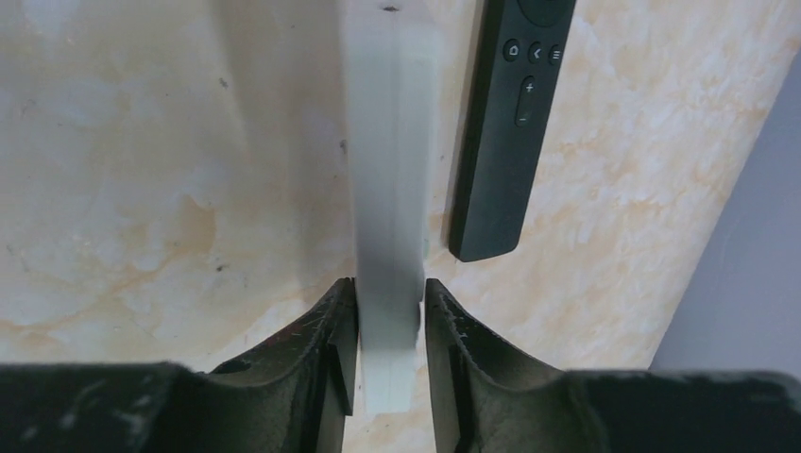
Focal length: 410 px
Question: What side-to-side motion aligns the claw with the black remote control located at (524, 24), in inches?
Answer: About 2.0 in right, I think.

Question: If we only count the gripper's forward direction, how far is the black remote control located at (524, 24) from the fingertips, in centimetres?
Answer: About 7.5 cm, forward only.

